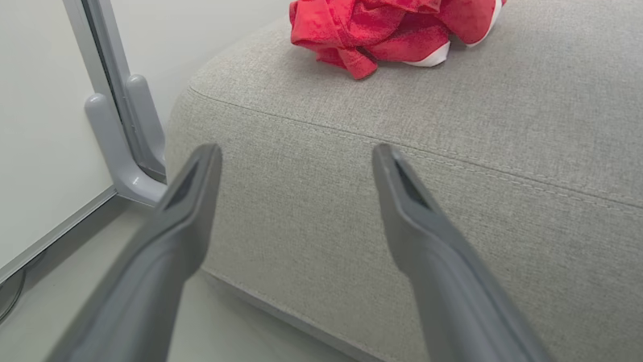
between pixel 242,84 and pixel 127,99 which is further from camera pixel 127,99
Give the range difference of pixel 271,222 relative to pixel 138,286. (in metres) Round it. approximately 0.29 m
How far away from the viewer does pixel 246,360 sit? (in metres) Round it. approximately 0.52 m
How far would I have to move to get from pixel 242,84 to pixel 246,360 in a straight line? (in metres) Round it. approximately 0.36 m
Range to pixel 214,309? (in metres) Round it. approximately 0.58 m
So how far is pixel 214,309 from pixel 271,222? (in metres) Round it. approximately 0.28 m
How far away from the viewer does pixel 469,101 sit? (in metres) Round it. approximately 0.29 m
